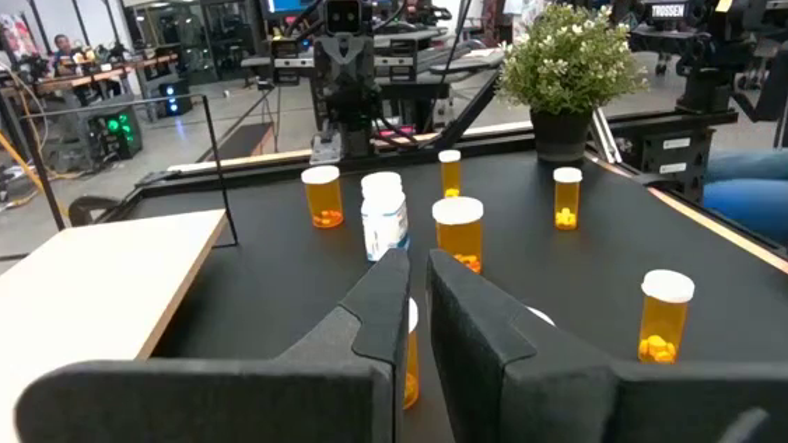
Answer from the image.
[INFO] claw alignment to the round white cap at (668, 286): Right by 17 cm, down by 9 cm
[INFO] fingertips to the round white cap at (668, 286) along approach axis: 15 cm
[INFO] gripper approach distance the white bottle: 31 cm
